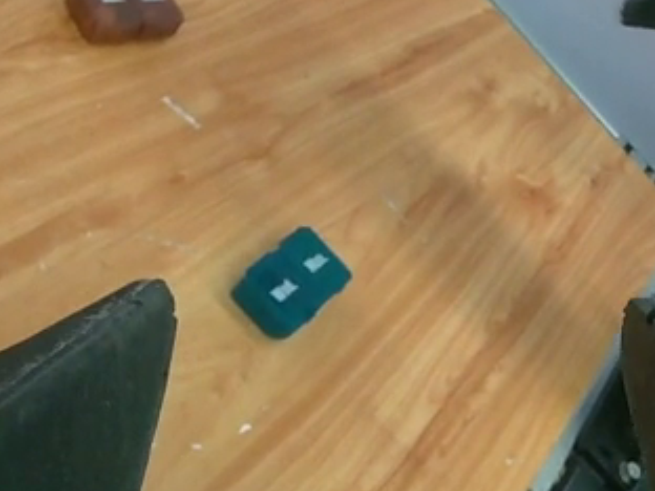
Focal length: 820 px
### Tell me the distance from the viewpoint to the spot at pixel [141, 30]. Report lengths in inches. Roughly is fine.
Approximately 19 in

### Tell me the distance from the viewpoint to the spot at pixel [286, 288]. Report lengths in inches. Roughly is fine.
Approximately 17 in

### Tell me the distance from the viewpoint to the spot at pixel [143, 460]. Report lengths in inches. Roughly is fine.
Approximately 6 in

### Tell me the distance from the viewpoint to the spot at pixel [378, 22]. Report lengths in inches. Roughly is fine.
Approximately 25 in

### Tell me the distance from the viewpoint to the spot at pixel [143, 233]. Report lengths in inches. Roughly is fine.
Approximately 17 in

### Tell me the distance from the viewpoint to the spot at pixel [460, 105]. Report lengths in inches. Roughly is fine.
Approximately 25 in

